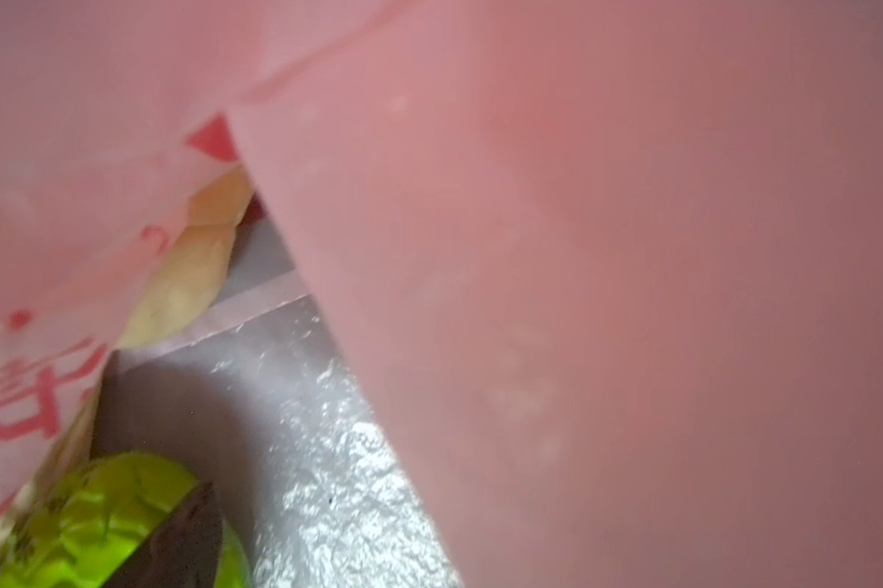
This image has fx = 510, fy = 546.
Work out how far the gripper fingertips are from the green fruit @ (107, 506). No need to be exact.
Looks like 9 cm.
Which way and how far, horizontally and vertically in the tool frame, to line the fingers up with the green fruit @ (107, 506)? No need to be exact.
Move the gripper 8 cm left and 4 cm down.
